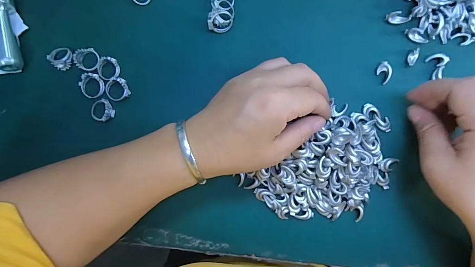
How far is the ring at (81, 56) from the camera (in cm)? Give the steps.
Edge pixels: (73, 59), (100, 59)
Physical span: about 2.7 cm
Span in the image = 100 - 73 = 27 px
Focal length: about 280 px
Distance = focal length * physical span / span in the image = 280 * 2.7 / 27 = 28.0 cm
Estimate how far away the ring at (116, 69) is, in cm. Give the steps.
Edge pixels: (108, 56), (108, 80)
Physical span: about 2.3 cm
Span in the image = 80 - 56 = 24 px
Distance = focal length * physical span / span in the image = 280 * 2.3 / 24 = 26.8 cm
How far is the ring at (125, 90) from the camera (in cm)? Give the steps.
Edge pixels: (106, 94), (127, 85)
Physical span: about 2.3 cm
Span in the image = sqrt((127 - 106)^2 + (94 - 85)^2) = 23 px
Distance = focal length * physical span / span in the image = 280 * 2.3 / 23 = 28.0 cm
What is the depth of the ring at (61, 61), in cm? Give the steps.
Edge pixels: (46, 58), (72, 58)
Physical span: about 2.5 cm
Span in the image = 72 - 46 = 26 px
Distance = focal length * physical span / span in the image = 280 * 2.5 / 26 = 26.9 cm
